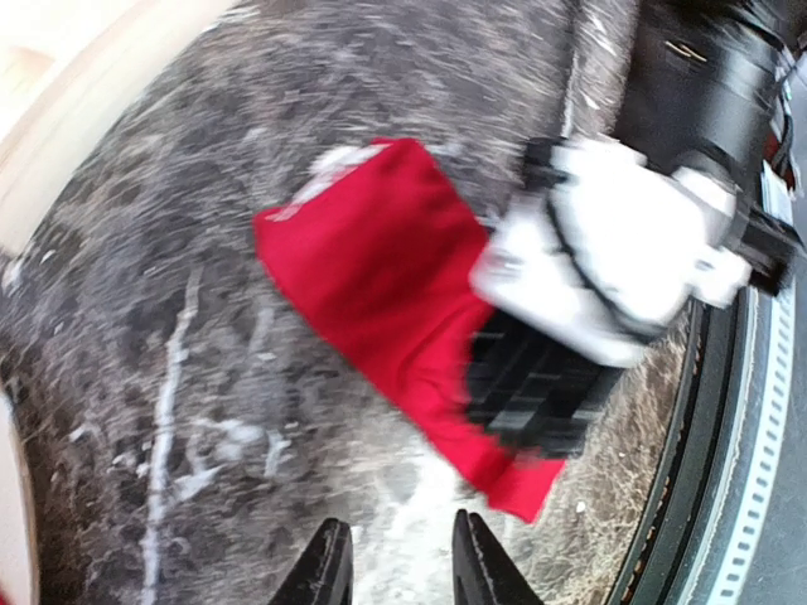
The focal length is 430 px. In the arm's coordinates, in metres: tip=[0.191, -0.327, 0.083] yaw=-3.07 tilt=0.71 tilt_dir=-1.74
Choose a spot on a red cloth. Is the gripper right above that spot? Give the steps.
Red cloth: at (371, 259)
Going straight down, the gripper lands at: (362, 485)
Offset right in the picture: about 0.003 m
Offset up in the picture: about 0.092 m
Picture right, in the arm's axes = (cos(yaw), sin(yaw)) = (cos(-3.07), sin(-3.07)) = (-0.997, -0.072)
Picture up, in the arm's axes = (-sin(yaw), cos(yaw)) = (0.072, -0.997)
Move = offset right * picture right + offset up * picture up = 0.003 * (-0.997, -0.072) + 0.092 * (0.072, -0.997) = (0.004, -0.092) m
New position = tip + move = (0.191, -0.327) + (0.004, -0.092) = (0.195, -0.419) m
Length of the move = sqrt(0.004^2 + (-0.092)^2) = 0.092 m
Lined up (within 0.02 m)? 0.092 >= 0.02, so no
